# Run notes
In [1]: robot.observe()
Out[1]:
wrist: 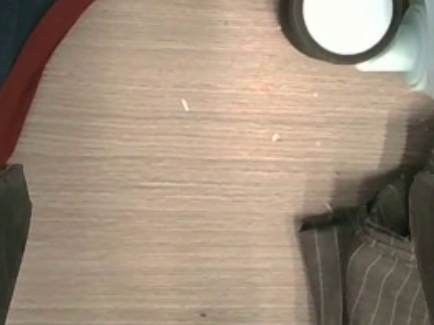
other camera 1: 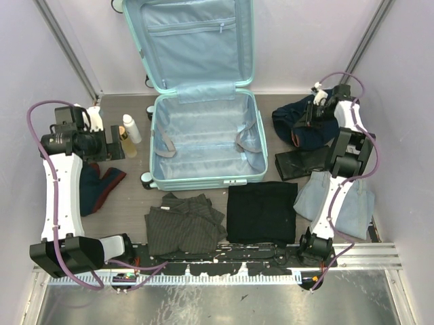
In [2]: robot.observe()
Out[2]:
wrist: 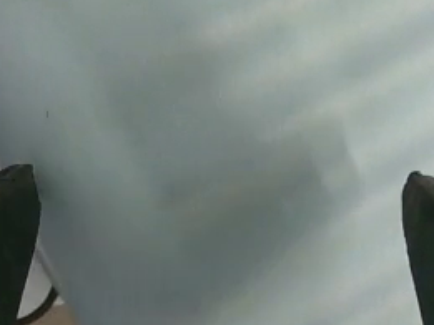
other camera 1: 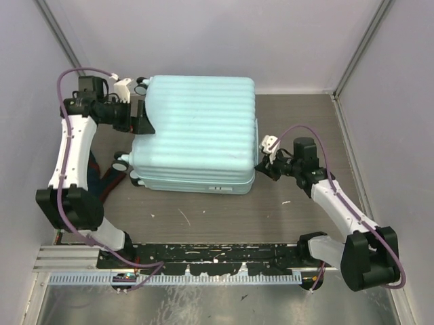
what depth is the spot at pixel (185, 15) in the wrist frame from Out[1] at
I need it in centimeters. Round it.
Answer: 35
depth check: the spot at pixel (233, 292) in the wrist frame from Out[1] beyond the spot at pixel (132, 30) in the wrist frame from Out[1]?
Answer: Yep
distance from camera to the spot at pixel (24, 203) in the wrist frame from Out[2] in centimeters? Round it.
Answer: 14
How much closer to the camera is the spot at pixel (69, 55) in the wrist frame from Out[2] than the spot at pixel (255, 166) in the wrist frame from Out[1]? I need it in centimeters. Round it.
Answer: 25
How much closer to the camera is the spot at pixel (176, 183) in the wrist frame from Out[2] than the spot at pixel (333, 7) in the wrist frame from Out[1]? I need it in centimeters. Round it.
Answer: 15
